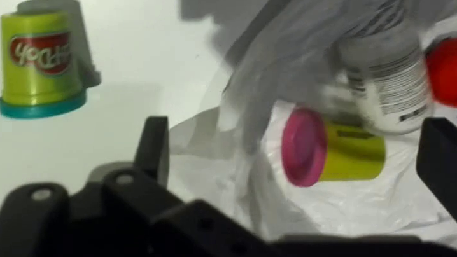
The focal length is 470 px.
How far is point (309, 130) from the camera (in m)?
0.295
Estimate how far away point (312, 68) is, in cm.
29.8
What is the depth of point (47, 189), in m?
0.108
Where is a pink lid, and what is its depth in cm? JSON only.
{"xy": [303, 135], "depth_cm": 29.6}
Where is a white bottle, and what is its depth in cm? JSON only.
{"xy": [379, 48], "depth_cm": 25.6}
